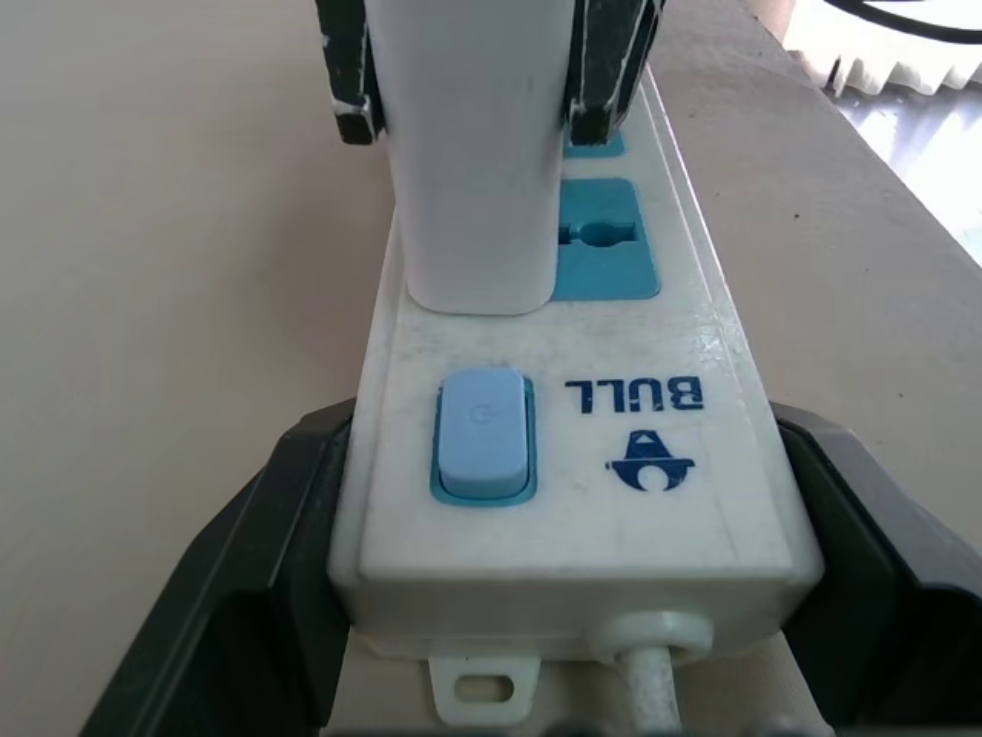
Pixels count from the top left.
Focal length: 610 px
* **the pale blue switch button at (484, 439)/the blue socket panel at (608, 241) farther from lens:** the blue socket panel
